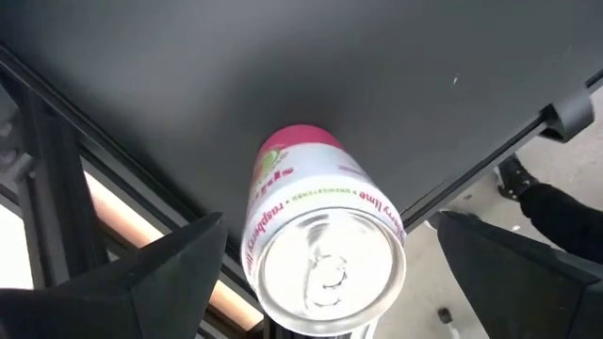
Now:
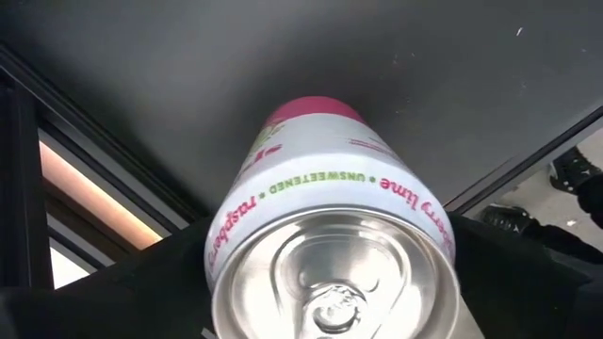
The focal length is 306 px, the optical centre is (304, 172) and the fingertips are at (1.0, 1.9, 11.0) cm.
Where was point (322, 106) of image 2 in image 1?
[314, 135]
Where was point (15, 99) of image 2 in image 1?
[60, 128]
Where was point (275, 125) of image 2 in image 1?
[279, 150]
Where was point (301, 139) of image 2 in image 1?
[306, 165]
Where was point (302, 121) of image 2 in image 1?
[302, 150]
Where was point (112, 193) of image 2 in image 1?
[142, 213]
